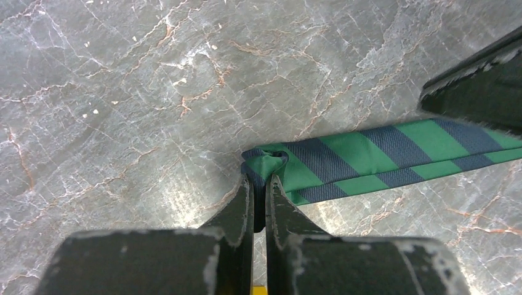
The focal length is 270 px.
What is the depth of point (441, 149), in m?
0.197
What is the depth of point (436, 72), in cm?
20.5
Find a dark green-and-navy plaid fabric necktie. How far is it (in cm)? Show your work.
Pixel: (336, 166)
Edges: (377, 128), (387, 188)
Apparent size = sqrt((387 - 377)^2 + (188 - 128)^2) = 61 px
Physical size: about 4.5 cm
Distance from the camera = focal length * physical size / apparent size = 270 * 4.5 / 61 = 19.9 cm
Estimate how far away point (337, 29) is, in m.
0.196
